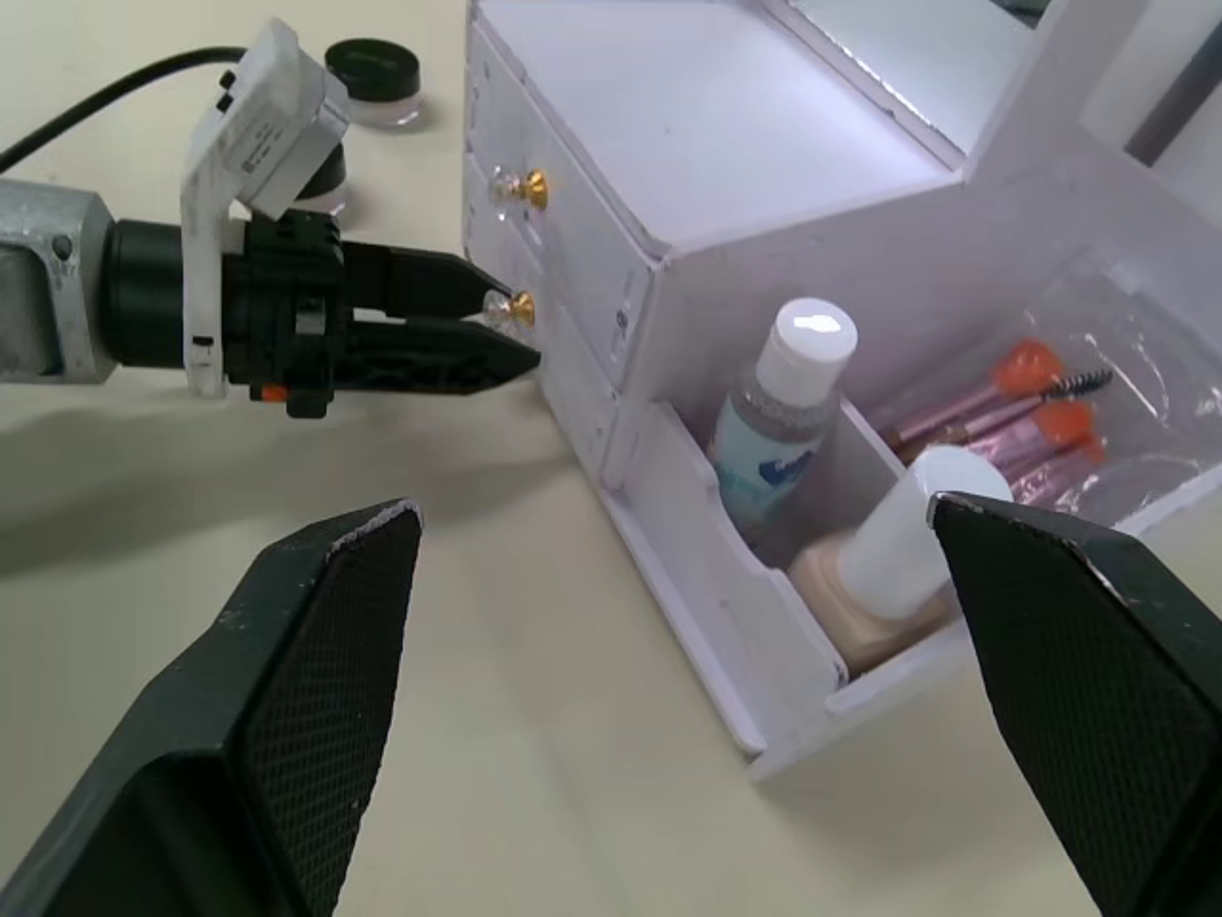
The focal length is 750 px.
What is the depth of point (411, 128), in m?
0.433
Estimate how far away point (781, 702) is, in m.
0.219
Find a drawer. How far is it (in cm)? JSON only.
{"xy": [579, 239], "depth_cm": 24.3}
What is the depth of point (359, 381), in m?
0.247
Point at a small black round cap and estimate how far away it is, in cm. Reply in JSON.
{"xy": [379, 71], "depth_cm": 42.0}
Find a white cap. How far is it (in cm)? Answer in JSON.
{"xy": [812, 342], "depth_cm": 19.8}
